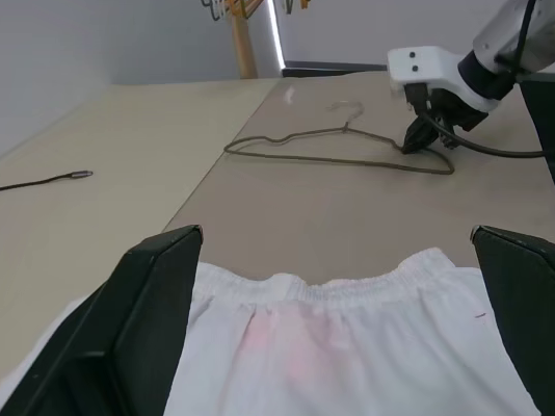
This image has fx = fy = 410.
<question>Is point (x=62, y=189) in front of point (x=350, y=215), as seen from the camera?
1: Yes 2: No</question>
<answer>2: No</answer>
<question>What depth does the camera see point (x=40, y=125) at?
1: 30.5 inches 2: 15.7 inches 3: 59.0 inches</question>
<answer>1: 30.5 inches</answer>
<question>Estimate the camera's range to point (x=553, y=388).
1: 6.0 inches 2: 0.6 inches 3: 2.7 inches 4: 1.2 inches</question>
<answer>3: 2.7 inches</answer>
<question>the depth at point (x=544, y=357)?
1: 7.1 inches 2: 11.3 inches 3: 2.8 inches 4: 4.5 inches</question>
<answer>3: 2.8 inches</answer>
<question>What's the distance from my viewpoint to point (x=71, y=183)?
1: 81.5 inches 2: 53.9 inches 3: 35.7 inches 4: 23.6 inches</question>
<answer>4: 23.6 inches</answer>
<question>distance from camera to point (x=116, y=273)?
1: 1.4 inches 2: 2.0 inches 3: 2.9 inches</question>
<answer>3: 2.9 inches</answer>
